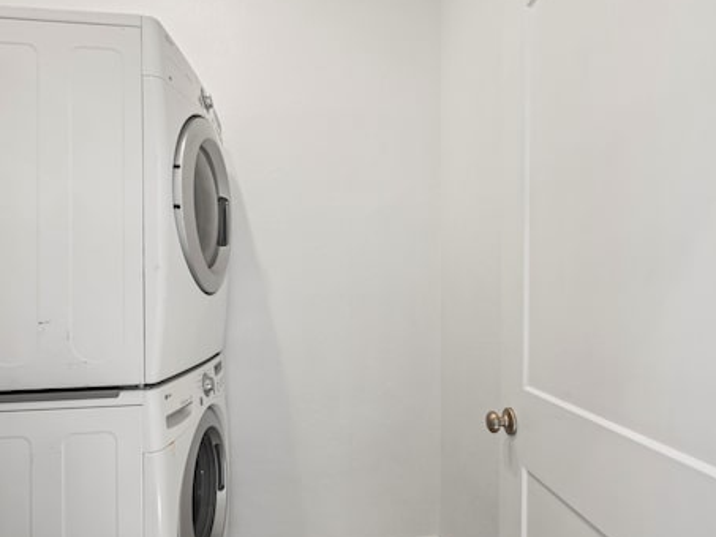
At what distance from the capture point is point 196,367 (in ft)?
4.43

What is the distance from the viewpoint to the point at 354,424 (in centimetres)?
189

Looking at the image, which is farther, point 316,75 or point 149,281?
point 316,75

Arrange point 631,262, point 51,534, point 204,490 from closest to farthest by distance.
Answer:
point 631,262
point 51,534
point 204,490

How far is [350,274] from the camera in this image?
6.28 feet

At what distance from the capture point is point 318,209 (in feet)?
6.26

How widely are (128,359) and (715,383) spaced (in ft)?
3.77

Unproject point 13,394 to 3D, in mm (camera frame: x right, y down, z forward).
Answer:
(-824, 305, 1066)

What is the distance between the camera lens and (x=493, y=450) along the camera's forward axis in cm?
136

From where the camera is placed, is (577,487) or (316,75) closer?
(577,487)

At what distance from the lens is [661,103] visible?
0.60 metres

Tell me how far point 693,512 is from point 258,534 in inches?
68.5

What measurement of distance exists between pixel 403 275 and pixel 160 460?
120 centimetres

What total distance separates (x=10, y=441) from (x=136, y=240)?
0.55m

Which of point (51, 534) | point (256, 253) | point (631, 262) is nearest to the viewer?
point (631, 262)

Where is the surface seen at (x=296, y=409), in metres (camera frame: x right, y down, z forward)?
(-0.26, 0.61, 1.86)

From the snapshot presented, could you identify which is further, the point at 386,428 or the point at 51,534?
the point at 386,428

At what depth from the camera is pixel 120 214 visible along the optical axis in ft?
3.61

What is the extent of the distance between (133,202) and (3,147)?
310 millimetres

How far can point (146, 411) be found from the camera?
3.51 feet

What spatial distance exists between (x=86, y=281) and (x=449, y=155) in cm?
140

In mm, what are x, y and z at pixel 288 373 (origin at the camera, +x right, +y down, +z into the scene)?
(-296, 457, 1862)

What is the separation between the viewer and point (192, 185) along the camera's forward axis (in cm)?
124
